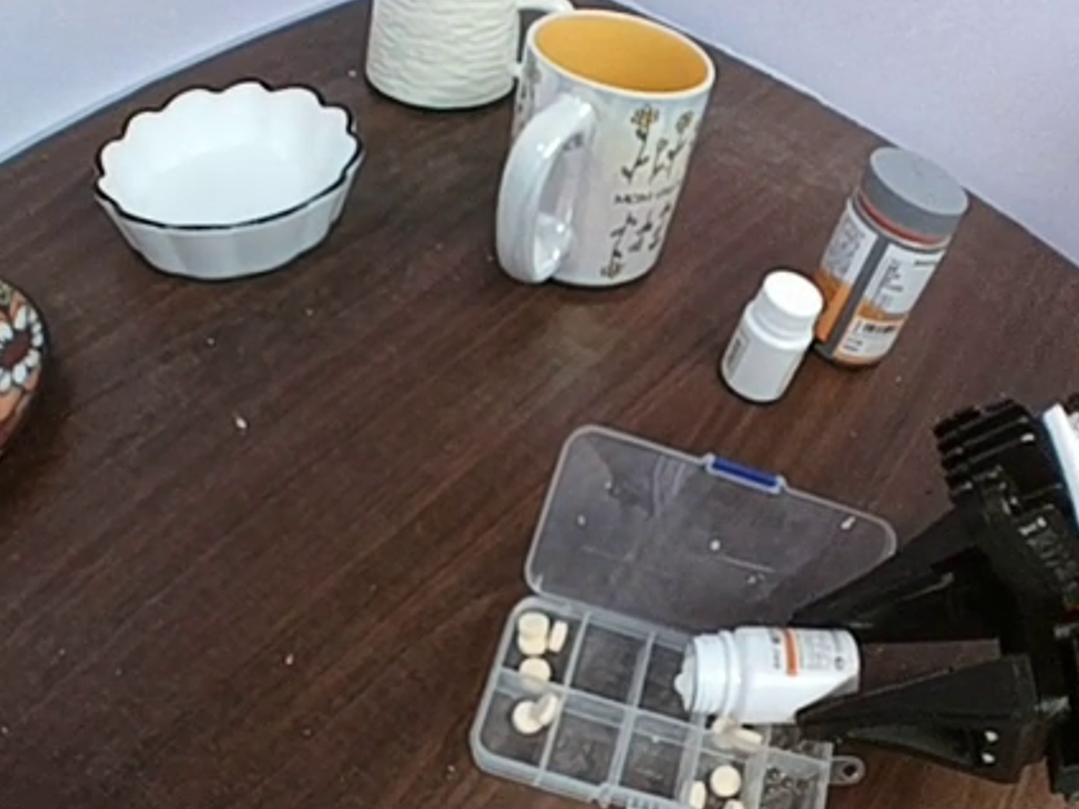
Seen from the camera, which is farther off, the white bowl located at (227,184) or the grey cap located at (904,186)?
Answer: the white bowl
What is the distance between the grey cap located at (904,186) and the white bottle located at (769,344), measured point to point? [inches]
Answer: 3.9 inches
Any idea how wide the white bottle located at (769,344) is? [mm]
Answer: 33 millimeters
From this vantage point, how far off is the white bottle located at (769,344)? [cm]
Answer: 37.1 centimeters
